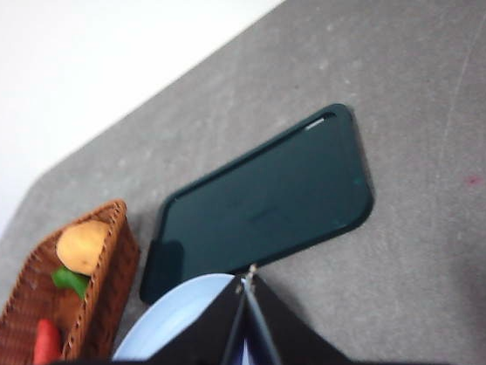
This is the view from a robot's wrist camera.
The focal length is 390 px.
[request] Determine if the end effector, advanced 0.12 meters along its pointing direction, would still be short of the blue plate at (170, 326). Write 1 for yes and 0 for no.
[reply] 1
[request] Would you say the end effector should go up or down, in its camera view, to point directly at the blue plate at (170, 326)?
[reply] down
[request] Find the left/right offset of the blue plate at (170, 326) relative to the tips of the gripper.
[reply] left 0.070 meters
